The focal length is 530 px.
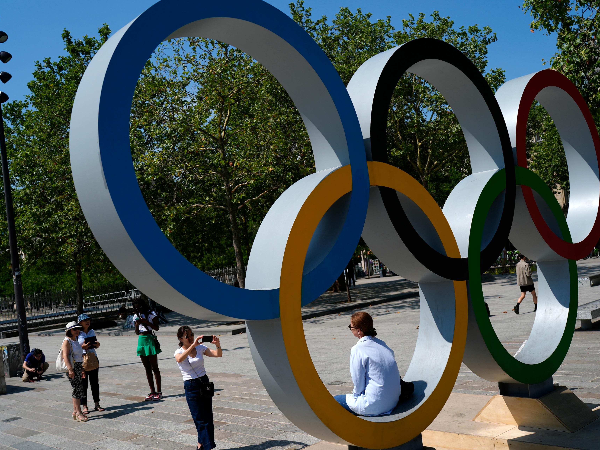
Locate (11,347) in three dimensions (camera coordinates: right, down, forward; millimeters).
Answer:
(-7719, 3282, 14280)

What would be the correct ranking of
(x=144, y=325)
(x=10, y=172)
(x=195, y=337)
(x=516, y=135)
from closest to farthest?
(x=516, y=135), (x=144, y=325), (x=195, y=337), (x=10, y=172)

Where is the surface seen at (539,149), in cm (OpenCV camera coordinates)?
(1739, -548, 3860)

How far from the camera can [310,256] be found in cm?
452

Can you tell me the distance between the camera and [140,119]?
61.2ft

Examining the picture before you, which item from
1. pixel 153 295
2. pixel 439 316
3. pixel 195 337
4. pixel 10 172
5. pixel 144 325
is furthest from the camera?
pixel 10 172

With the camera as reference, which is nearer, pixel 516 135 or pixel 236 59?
pixel 516 135

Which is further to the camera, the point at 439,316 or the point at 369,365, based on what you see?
the point at 439,316

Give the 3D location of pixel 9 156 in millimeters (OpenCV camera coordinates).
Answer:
(-15642, -3710, 28795)

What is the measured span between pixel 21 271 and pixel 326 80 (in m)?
28.4

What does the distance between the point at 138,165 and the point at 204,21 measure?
1758cm

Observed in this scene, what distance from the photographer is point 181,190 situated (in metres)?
21.7

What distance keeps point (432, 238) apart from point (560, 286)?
268 centimetres

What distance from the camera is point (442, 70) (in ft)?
18.5

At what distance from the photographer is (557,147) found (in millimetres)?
37724

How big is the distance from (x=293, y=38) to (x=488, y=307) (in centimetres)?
1516

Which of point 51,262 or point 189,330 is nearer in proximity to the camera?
point 189,330

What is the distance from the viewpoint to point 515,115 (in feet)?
20.7

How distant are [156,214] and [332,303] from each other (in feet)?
29.1

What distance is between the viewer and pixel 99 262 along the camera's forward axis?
2738 cm

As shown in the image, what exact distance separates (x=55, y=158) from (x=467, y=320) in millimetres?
22721

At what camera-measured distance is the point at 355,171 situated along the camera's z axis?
4.49 meters

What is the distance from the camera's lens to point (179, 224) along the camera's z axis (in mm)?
21414
